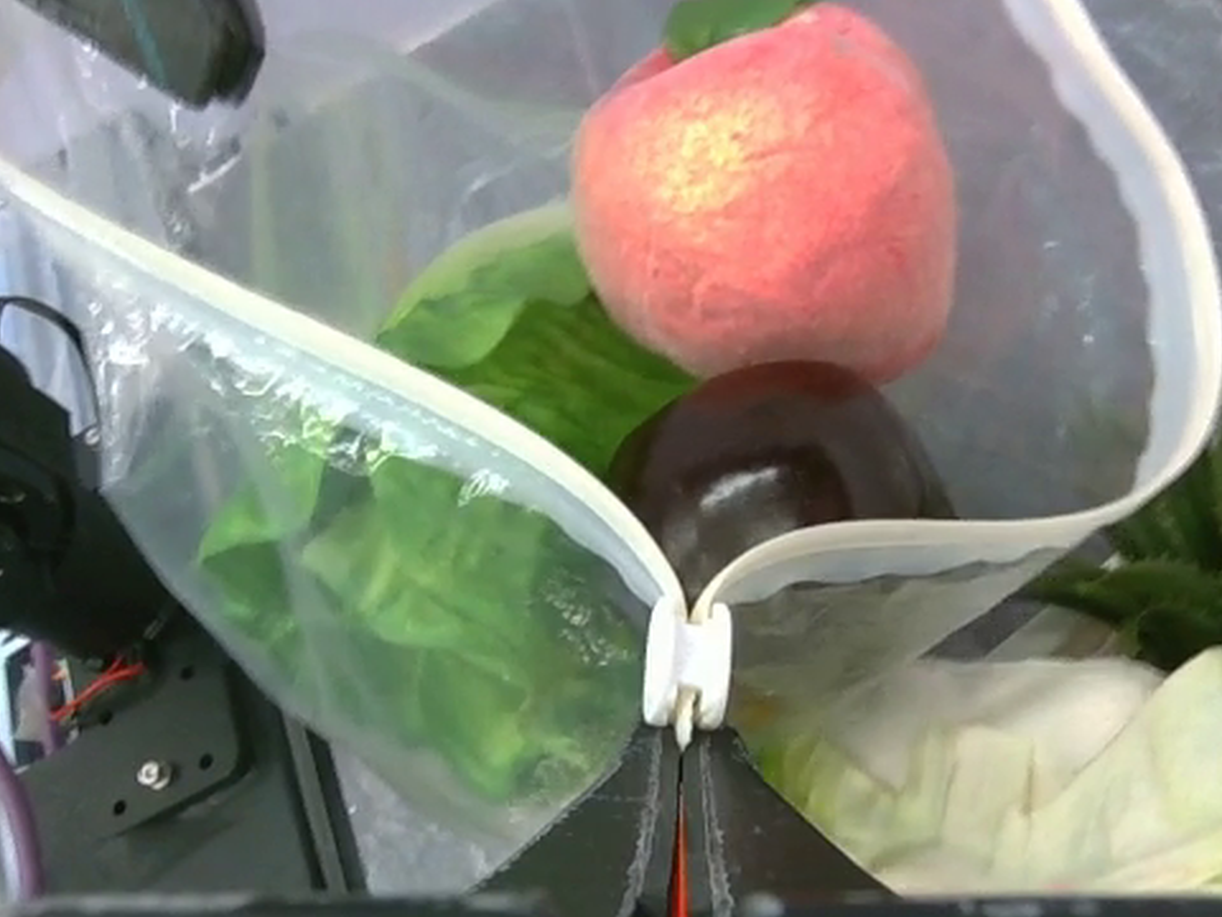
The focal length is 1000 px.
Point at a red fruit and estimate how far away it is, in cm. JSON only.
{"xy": [762, 182], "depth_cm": 16.3}
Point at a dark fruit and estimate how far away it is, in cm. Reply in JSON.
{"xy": [780, 449], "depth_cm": 16.4}
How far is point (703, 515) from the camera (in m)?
0.159
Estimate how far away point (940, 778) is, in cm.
17.9
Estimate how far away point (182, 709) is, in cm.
39.3
